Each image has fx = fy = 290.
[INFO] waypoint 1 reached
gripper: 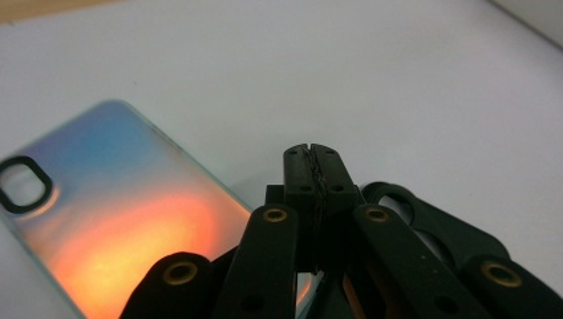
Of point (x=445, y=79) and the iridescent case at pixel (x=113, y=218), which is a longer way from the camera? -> Point (x=445, y=79).
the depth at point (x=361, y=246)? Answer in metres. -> 0.065 m.
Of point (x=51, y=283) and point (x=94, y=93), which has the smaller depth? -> Point (x=51, y=283).
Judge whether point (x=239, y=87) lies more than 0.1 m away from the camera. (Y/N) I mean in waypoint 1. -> Y.
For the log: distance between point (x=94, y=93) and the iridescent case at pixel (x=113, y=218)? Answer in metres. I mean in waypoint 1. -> 0.083 m.
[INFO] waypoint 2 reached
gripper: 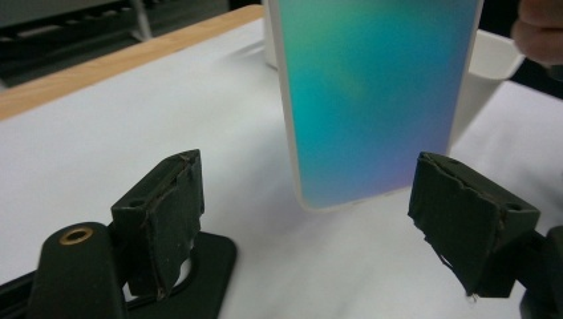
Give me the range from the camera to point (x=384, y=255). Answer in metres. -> 0.224 m.
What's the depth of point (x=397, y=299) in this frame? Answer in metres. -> 0.202 m.
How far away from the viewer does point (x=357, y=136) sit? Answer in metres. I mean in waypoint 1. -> 0.177 m.
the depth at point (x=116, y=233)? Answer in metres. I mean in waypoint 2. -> 0.066 m.
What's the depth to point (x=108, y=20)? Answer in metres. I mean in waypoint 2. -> 1.872 m.
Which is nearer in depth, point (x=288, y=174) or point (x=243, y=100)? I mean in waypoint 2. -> Point (x=288, y=174).
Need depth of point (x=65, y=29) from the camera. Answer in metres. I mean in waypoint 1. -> 0.195 m.
